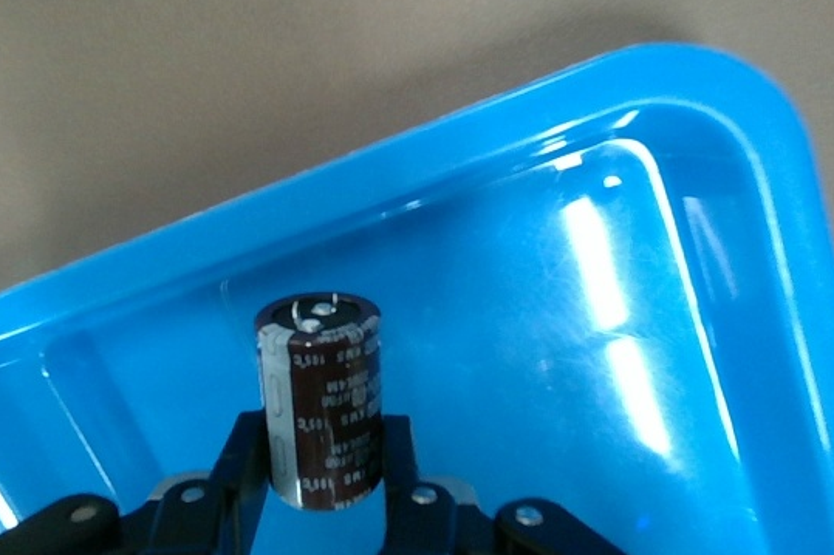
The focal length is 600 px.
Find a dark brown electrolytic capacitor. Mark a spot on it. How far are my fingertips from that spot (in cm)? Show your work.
Where the fingertips would meet: pixel (323, 469), depth ~ 16.4 cm
Dark brown electrolytic capacitor: pixel (327, 391), depth ~ 12.9 cm
Ahead = object depth - fingertip depth = 12.9 - 16.4 = -3.5 cm
Right of the fingertips ~ 0.3 cm
Down from the fingertips ~ -3.0 cm
Total distance = sqrt(ahead**2 + right**2 + down**2) = sqrt((-3.5)**2 + 0.3**2 + (-3.0)**2) = 4.6 cm
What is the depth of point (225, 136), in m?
0.182
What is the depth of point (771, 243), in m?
0.141
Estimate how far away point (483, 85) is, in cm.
16.8
